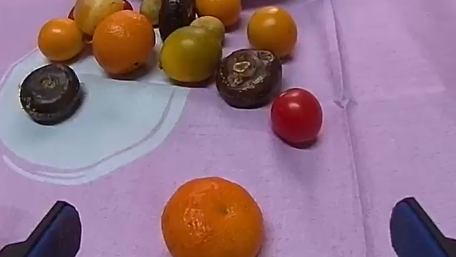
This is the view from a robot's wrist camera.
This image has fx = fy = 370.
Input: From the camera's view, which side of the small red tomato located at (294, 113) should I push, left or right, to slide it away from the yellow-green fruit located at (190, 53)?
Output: left
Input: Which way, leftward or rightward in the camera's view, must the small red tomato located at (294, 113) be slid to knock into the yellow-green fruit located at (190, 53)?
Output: leftward
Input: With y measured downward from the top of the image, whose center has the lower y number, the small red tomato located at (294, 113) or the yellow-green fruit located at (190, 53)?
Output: the yellow-green fruit
